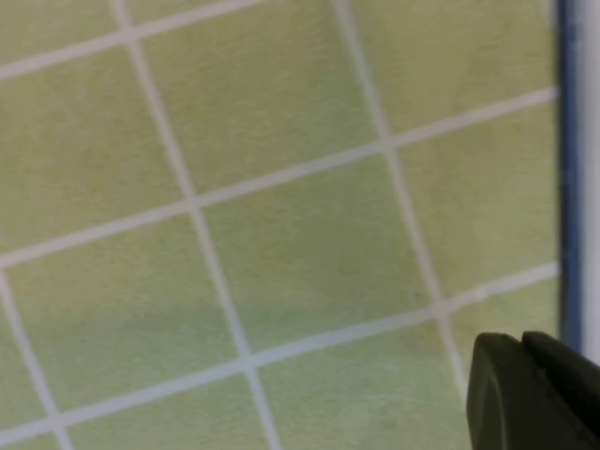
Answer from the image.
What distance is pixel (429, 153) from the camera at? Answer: The camera's distance to pixel (429, 153) comes out to 16.6 cm.
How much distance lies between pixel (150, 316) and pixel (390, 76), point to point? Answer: Pixel (150, 316) and pixel (390, 76) are 9.9 cm apart.
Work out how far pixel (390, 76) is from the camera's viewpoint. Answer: The z-distance from the camera to pixel (390, 76) is 16.5 cm.
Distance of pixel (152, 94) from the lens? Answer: The range from the camera to pixel (152, 94) is 16.3 cm.
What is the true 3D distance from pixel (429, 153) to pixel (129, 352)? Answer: A straight line from pixel (429, 153) to pixel (129, 352) would be 10.5 cm long.
